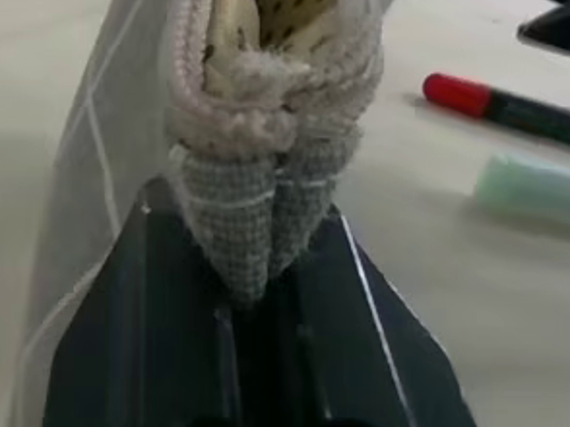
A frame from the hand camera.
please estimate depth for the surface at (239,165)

About 6.1 centimetres.

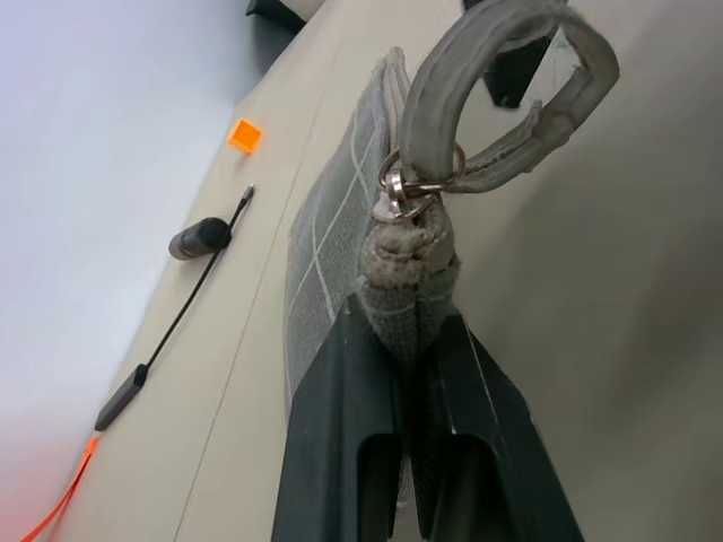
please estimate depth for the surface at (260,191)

About 44.5 centimetres.

